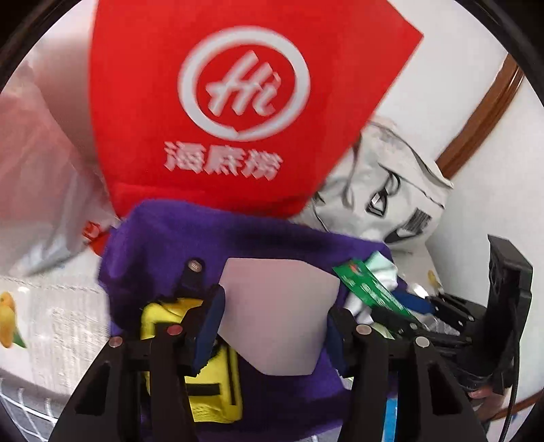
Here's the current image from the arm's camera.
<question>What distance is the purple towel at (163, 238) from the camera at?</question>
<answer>The purple towel at (163, 238) appears at a camera distance of 18.4 centimeters.</answer>
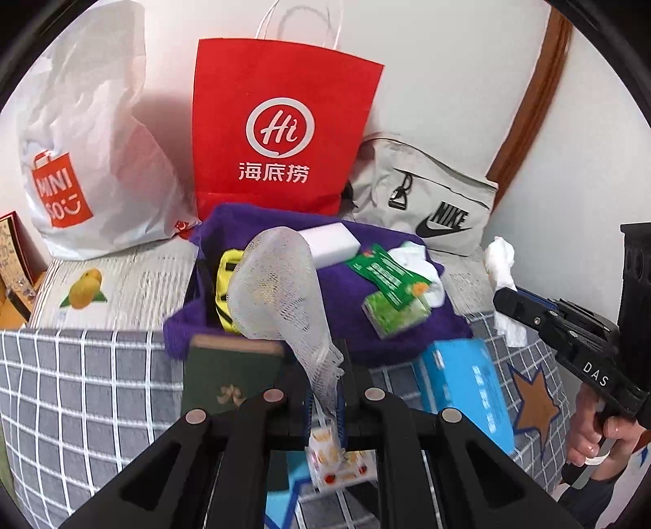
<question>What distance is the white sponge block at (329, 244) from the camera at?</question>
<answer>The white sponge block at (329, 244) appears at a camera distance of 32.9 centimeters.</answer>
